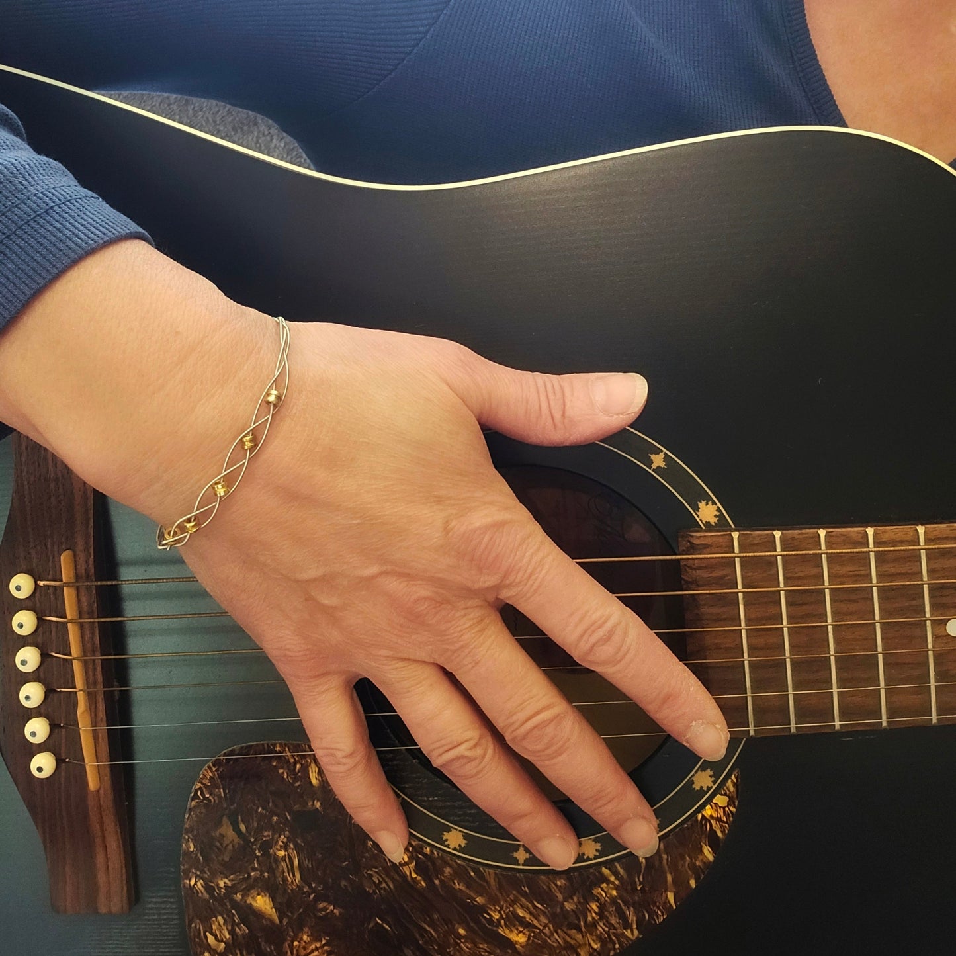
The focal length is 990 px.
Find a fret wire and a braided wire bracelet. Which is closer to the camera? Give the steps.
Fret wire: at (831, 627), depth ≈ 27.7 cm
Braided wire bracelet: at (234, 455), depth ≈ 23.8 cm
Comparison: 23.8 < 27.7
Answer: braided wire bracelet
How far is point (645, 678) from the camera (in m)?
0.26
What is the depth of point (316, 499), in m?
0.24
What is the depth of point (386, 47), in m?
0.29
